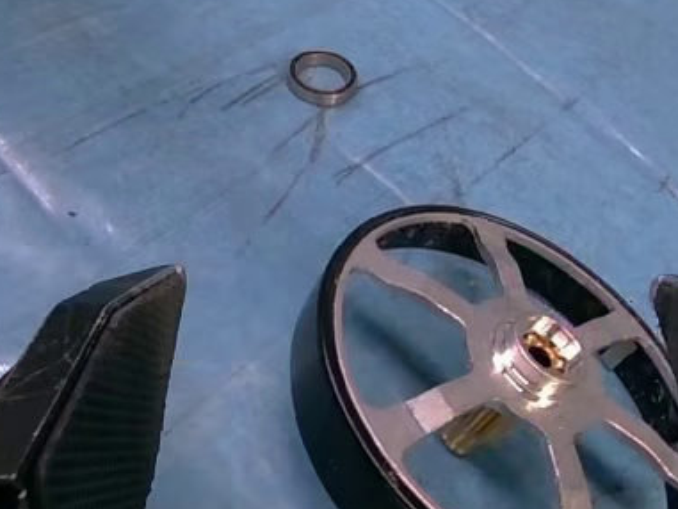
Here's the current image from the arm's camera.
The distance from the camera to the surface at 132,312 is 8.4 cm.
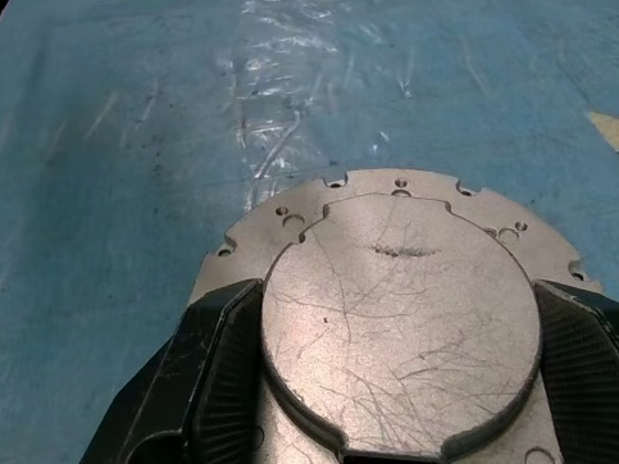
The distance from the camera to the lid at 400,305 is 9.3 cm.
